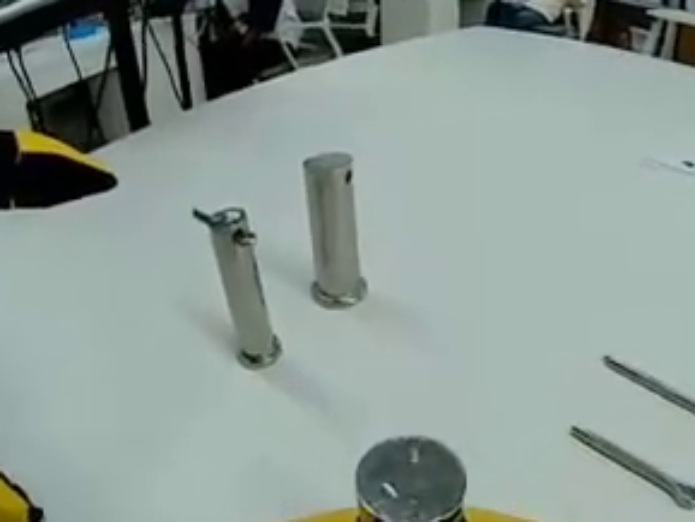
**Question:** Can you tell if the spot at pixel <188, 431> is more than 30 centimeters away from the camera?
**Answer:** No

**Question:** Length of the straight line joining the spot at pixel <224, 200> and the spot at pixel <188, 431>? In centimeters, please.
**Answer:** 18.4 centimeters

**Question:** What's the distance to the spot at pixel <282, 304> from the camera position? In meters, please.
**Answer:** 0.229 meters

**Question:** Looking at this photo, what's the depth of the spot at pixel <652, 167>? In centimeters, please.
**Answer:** 34.0 centimeters

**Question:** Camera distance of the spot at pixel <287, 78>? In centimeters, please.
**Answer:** 60.5 centimeters

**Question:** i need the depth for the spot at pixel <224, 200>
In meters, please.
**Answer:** 0.323 meters

